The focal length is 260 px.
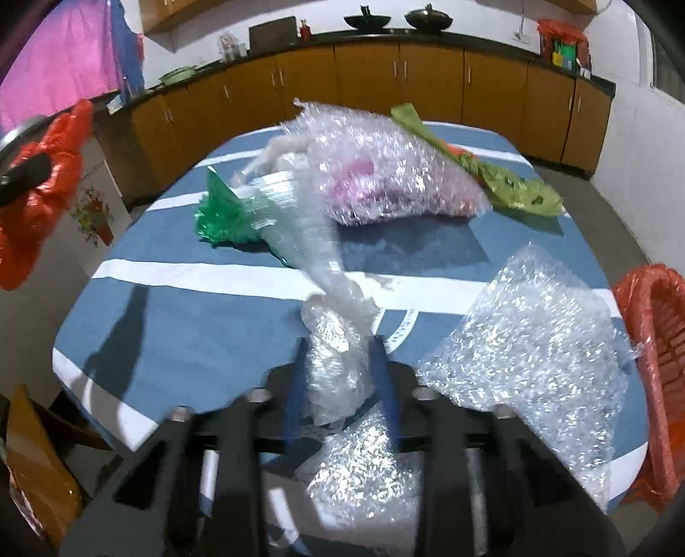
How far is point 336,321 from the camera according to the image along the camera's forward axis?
0.11 m

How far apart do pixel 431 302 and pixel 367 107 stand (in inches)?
64.06

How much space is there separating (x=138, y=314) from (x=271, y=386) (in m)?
0.17

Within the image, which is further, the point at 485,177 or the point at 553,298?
the point at 485,177

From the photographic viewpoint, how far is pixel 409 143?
6.34 inches

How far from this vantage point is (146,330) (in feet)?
0.52

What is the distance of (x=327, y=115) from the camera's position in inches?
7.70

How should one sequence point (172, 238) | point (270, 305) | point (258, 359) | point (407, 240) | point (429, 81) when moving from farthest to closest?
point (429, 81), point (172, 238), point (407, 240), point (270, 305), point (258, 359)

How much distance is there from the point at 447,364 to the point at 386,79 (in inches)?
64.75

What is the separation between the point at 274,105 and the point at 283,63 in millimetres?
307

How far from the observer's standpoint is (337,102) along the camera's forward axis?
138.1cm

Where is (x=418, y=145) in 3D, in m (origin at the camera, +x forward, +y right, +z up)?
(0.160, 0.052, 0.092)

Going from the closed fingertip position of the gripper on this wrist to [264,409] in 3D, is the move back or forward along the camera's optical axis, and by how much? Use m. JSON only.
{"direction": "back", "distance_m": 0.057}

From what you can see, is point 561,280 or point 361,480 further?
point 561,280

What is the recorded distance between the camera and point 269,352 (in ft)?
0.47

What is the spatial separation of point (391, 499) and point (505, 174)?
11.58 inches

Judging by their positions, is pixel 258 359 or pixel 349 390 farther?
pixel 258 359

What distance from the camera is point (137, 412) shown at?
0.12 meters

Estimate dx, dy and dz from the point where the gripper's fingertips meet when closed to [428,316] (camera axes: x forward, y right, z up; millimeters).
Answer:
(18, 49, 14)

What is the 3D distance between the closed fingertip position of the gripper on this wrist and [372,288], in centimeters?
5.1

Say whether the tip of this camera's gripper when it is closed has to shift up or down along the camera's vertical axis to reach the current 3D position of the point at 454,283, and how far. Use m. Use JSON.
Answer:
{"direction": "up", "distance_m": 0.033}

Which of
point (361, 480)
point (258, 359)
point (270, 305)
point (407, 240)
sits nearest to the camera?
point (361, 480)

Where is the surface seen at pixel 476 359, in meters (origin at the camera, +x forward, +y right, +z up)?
(0.123, 0.072, -0.043)

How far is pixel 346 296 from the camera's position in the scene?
11.9cm

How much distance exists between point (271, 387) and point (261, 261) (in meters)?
0.13

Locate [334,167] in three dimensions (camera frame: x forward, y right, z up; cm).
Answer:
(17.2, -0.5, 7.7)

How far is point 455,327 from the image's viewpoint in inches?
5.50
